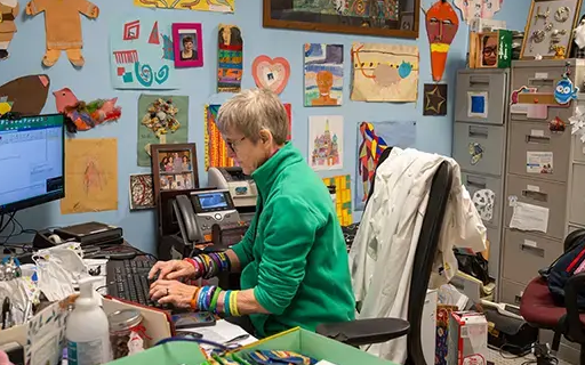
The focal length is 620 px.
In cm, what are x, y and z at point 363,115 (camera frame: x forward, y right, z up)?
(341, 40, 37)

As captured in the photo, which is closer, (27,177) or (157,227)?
(27,177)

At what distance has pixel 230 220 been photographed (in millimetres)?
2439

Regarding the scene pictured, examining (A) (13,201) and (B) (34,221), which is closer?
(A) (13,201)

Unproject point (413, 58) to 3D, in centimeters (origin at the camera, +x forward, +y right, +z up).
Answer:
(354, 70, 72)

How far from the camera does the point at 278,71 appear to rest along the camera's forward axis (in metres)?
3.07

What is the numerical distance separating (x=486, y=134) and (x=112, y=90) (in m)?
2.17

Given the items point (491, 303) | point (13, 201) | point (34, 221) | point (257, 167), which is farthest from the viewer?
point (491, 303)

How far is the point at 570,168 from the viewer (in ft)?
10.6

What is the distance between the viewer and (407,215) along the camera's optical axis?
1958mm

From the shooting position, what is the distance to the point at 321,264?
1.69 metres

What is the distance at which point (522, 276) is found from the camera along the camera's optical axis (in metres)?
3.51

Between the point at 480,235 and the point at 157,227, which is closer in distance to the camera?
the point at 480,235

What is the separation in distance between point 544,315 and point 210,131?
1.65 meters

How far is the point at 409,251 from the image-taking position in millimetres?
1955

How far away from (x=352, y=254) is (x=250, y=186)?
0.63 metres

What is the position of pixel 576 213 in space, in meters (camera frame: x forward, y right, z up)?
(3.21, 1.50, -0.17)

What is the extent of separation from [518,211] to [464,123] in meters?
0.64

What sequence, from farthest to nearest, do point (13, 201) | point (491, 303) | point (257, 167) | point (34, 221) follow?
point (491, 303) → point (34, 221) → point (13, 201) → point (257, 167)

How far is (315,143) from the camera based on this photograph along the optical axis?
10.7 ft

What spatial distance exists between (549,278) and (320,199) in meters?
1.42

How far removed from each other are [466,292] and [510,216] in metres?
0.57

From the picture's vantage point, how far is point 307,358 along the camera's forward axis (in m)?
1.20
